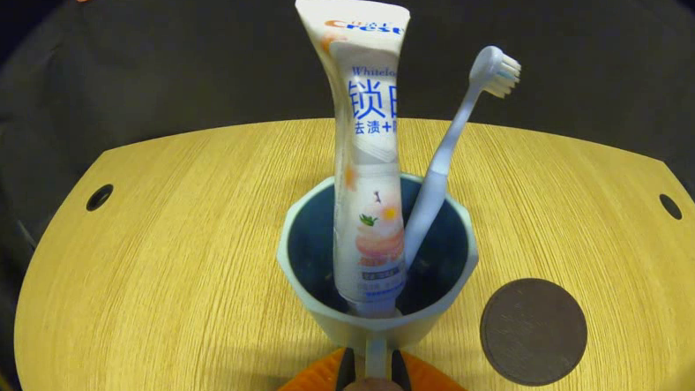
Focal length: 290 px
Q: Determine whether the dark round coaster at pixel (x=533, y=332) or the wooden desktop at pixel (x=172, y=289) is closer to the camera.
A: Should be the dark round coaster.
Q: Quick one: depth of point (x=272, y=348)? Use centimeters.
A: Its depth is about 15.7 centimeters.
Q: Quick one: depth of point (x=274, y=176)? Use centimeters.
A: Depth: 28.7 centimeters.
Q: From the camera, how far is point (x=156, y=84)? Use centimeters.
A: 31.8 centimeters.
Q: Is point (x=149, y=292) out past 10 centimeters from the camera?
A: yes
